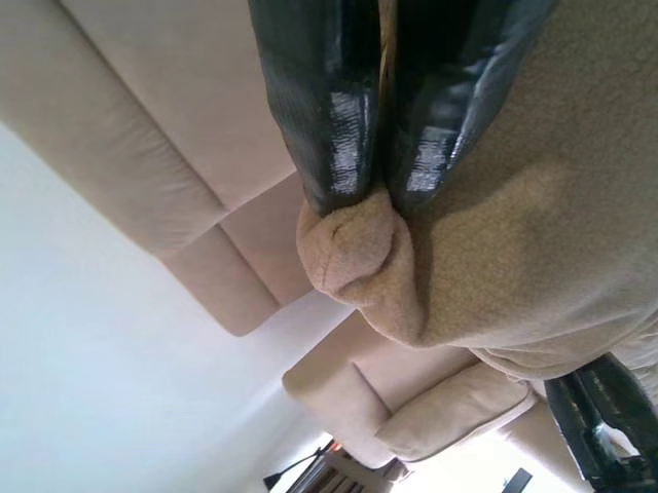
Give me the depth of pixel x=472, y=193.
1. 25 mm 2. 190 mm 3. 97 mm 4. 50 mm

3.

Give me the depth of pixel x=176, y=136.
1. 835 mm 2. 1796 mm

1.

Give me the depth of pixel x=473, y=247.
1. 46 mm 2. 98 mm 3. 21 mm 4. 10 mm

2.

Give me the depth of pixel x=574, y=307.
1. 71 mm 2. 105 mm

2.

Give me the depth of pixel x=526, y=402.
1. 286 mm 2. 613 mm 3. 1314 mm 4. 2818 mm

3.

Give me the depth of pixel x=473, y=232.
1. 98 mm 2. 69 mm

1.

